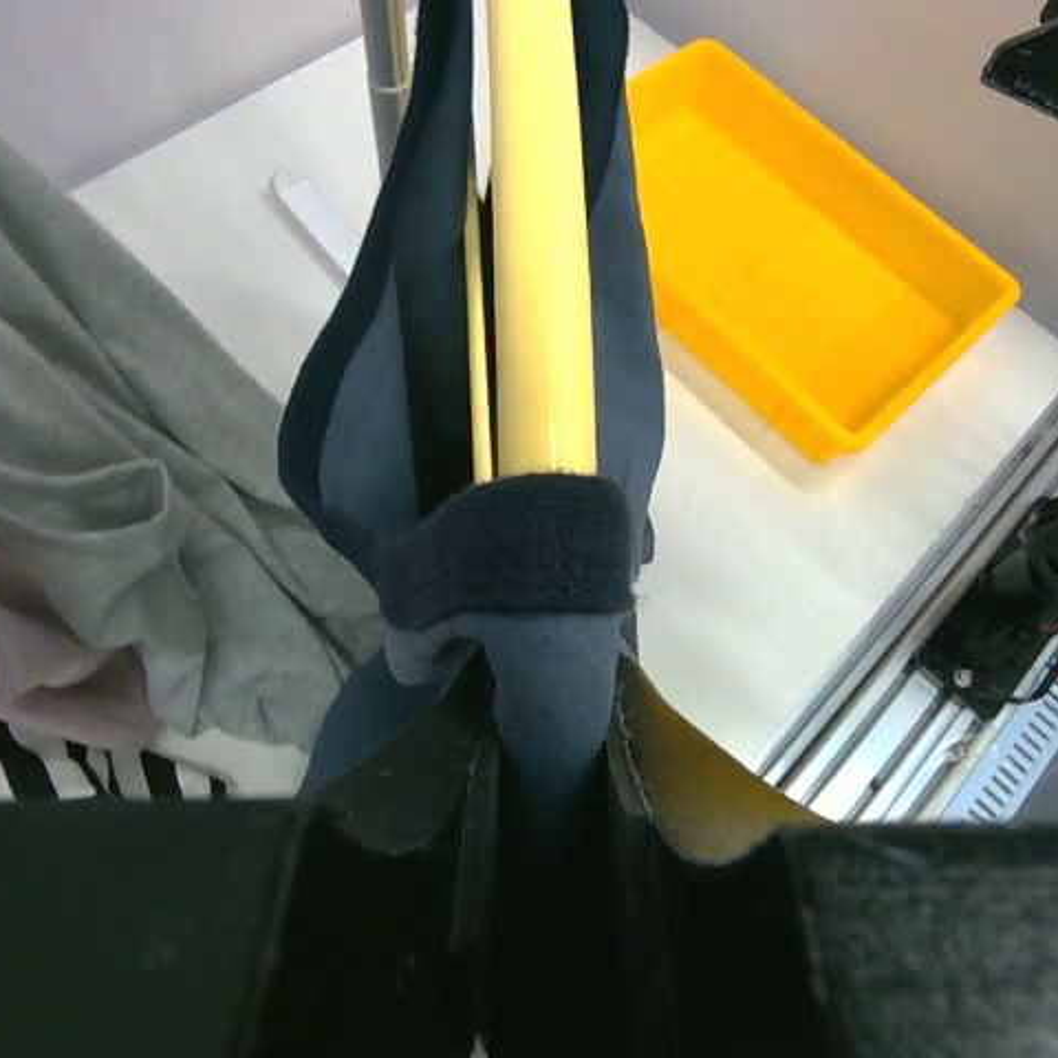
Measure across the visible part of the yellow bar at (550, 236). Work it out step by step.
Real size ~ 1.1 cm
Endpoints: (494, 238), (587, 235)
Size in pixels = sqrt((587 - 494)**2 + (238 - 235)**2) = 93 px
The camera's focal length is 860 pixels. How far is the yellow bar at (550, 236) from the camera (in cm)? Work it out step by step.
Distance = focal length * real size / size in pixels = 860 * 1.1 / 93 = 10.2 cm
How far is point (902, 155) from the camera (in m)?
0.828
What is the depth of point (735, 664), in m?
0.623
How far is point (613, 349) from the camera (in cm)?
13.9
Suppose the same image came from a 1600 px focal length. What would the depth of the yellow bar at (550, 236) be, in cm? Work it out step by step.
Distance = focal length * real size / size in pixels = 1600 * 1.1 / 93 = 18.9 cm
